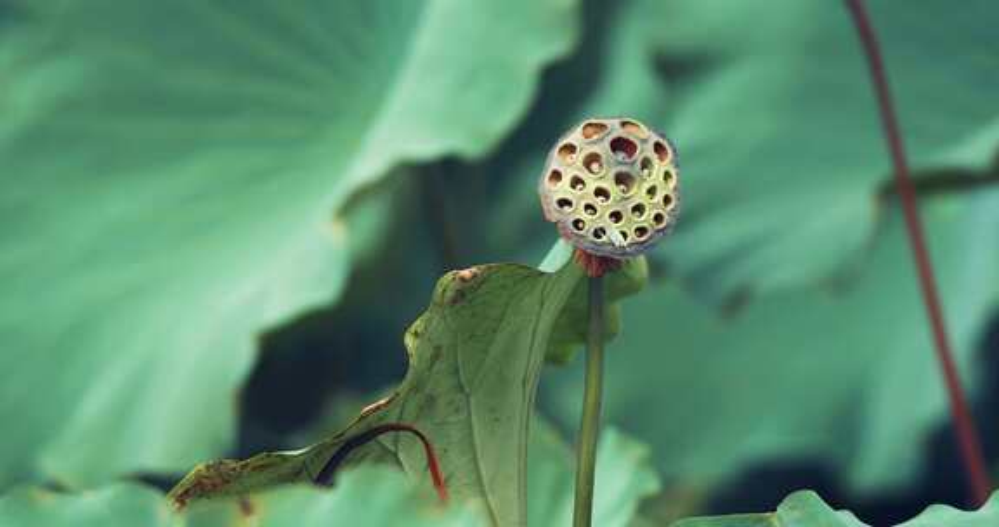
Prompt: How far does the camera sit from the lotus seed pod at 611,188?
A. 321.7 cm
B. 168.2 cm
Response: B

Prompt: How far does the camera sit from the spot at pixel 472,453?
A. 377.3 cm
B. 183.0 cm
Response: B

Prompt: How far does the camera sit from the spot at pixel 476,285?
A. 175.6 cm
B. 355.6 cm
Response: A

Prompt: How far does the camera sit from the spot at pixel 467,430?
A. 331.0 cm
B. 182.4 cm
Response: B

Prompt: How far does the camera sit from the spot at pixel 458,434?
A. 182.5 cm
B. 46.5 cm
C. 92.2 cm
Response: A

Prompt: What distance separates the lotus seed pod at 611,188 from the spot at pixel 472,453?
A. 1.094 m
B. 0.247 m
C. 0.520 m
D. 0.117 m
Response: B

